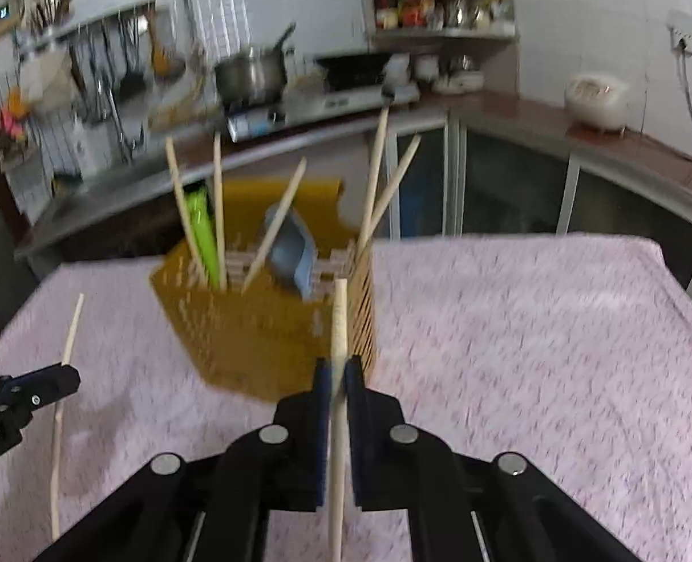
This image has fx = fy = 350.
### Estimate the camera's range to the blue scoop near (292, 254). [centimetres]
25 cm

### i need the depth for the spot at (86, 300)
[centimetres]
42 cm

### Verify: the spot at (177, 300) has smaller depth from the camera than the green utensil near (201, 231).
Yes

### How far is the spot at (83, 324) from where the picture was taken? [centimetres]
38 cm

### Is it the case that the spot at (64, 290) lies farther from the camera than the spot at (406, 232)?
No

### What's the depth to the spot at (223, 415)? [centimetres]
28 cm

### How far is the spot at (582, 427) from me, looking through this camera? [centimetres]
22 cm

